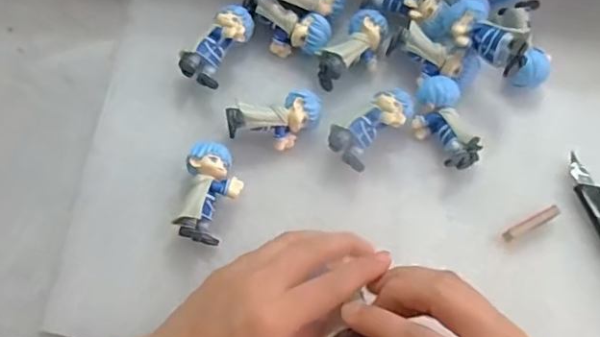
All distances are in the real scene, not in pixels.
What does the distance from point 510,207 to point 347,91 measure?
5.25 inches

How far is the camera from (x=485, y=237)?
1.154ft

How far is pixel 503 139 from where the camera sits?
1.227 ft

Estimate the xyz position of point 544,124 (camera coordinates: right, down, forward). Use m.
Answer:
(0.169, -0.031, 0.378)

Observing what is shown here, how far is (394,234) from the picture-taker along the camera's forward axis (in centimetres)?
35.0

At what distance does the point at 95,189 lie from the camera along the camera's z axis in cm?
34.0

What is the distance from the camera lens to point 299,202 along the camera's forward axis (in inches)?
13.86

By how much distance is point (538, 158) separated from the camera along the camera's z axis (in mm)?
368

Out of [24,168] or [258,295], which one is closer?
[258,295]

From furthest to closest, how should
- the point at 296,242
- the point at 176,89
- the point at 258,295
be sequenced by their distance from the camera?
the point at 176,89 → the point at 296,242 → the point at 258,295

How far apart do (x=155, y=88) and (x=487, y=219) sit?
24.0 centimetres

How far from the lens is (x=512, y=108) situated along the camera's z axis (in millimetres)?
383

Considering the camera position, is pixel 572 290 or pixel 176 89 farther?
pixel 176 89

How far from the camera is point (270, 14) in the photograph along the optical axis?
37.1 cm

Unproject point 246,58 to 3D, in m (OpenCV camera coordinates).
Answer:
(-0.038, -0.079, 0.386)

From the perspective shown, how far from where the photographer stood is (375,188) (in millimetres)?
357

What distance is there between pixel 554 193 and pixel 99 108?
1.008ft

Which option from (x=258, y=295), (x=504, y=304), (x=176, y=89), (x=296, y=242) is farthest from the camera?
(x=176, y=89)

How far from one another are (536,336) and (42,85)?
1.193 ft

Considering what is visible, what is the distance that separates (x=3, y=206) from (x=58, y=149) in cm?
5.0

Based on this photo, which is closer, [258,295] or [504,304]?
[258,295]

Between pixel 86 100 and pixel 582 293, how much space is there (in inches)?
13.59

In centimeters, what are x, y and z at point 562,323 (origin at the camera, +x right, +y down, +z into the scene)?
(16.0, 9.5, 33.3)
